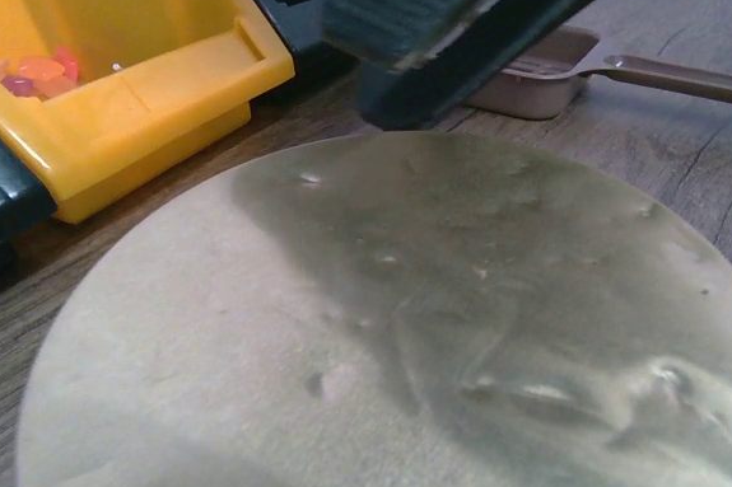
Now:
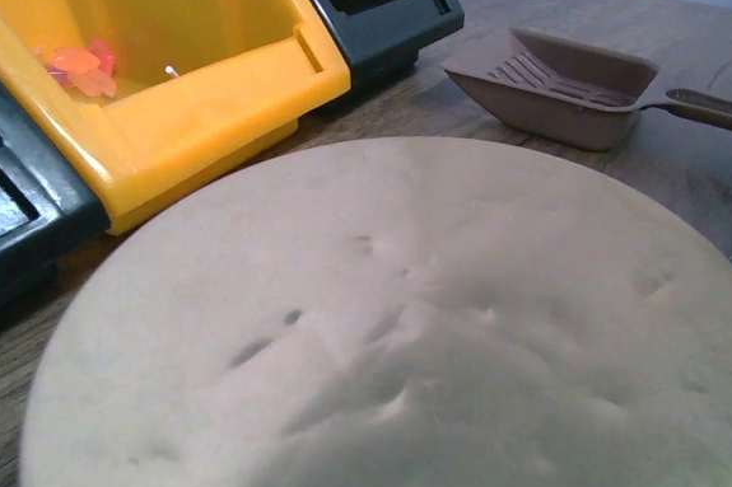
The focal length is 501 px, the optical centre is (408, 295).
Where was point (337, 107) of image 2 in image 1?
[291, 97]
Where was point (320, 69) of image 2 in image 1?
[261, 57]
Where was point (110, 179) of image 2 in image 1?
[51, 167]
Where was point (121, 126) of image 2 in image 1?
[62, 118]
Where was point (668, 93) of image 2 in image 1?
[607, 59]
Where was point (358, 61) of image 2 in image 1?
[300, 48]
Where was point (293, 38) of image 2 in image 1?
[233, 30]
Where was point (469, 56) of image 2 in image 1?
hidden
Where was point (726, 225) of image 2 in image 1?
[658, 179]
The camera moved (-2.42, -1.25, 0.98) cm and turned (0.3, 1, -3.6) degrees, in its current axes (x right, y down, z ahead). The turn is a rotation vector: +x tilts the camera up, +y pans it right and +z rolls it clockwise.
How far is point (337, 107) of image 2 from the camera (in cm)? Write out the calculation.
Same point in image 1: (291, 97)
Lens distortion: small
With the camera's turn undone = (291, 97) rotated by (-0.3, -1, 3.6) degrees = (295, 92)
Disparity in x = 295 − 337 = -42 px
Pixels from centre = 295 − 408 = -113 px
Depth = (focal length × move right − pixels from centre × move ahead) / disparity = (501 × (-2.42) − (-113) × 0.98) / (-42) = (-1212.42 − (-110.74)) / (-42) = -1101.68 / (-42) = 26.2 cm
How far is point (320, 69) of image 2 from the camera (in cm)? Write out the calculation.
Same point in image 1: (261, 57)
Lens distortion: small
With the camera's turn undone = (261, 57) rotated by (-0.3, -1, 3.6) degrees = (267, 50)
Disparity in x = 267 − 320 = -53 px
Pixels from centre = 267 − 408 = -141 px
Depth = (focal length × move right − pixels from centre × move ahead) / disparity = (501 × (-2.42) − (-141) × 0.98) / (-53) = (-1212.42 − (-138.18)) / (-53) = -1074.24 / (-53) = 20.3 cm
